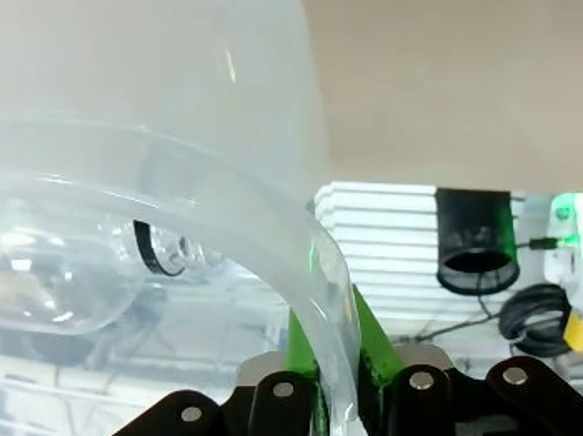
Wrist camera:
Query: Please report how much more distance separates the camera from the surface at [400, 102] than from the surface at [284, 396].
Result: 0.231 m
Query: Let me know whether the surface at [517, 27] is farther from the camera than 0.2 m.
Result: yes
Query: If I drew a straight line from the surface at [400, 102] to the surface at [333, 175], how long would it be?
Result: 0.078 m
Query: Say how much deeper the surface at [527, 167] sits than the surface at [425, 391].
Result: 0.262 m
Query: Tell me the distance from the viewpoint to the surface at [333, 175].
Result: 0.402 m
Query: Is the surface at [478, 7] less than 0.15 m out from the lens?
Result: no
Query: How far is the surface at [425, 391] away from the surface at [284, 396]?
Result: 0.027 m
